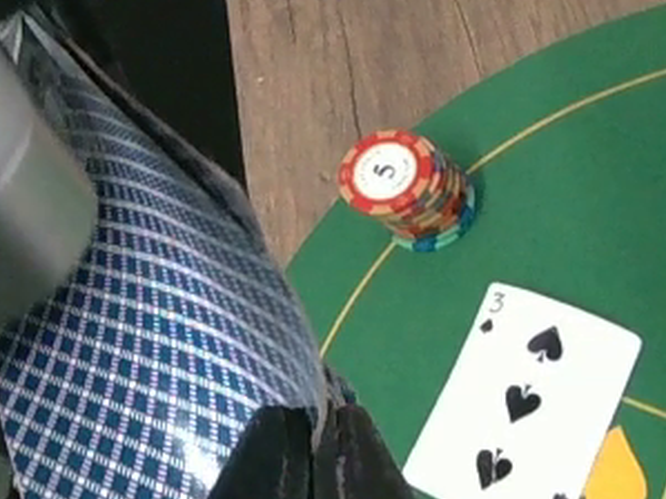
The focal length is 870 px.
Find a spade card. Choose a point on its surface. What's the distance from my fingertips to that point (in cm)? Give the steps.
Where the fingertips would meet: at (310, 458), depth ~ 9.5 cm
Spade card: at (511, 439), depth ~ 31.5 cm
Forward = object depth - fingertip depth = 31.5 - 9.5 = 22.0 cm
Right of the fingertips ~ 7.6 cm
Down from the fingertips ~ 7.3 cm
Distance = sqrt(forward**2 + right**2 + down**2) = sqrt(22.0**2 + 7.6**2 + 7.3**2) = 24.4 cm
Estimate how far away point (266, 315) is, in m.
0.111
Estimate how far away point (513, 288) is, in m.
0.346
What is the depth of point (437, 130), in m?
0.401
